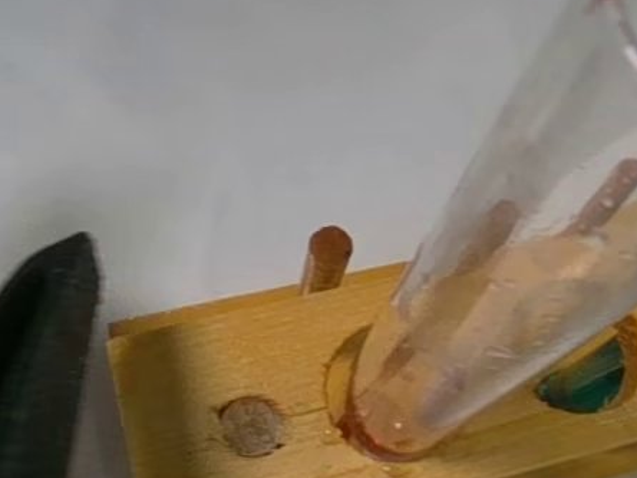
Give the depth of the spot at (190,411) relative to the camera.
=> approximately 135 millimetres
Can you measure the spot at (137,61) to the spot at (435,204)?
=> approximately 93 millimetres
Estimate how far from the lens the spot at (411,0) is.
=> approximately 281 millimetres
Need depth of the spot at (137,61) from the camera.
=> approximately 263 millimetres
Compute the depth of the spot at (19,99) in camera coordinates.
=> approximately 255 millimetres
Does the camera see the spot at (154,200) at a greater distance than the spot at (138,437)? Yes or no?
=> yes
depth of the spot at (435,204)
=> approximately 252 millimetres
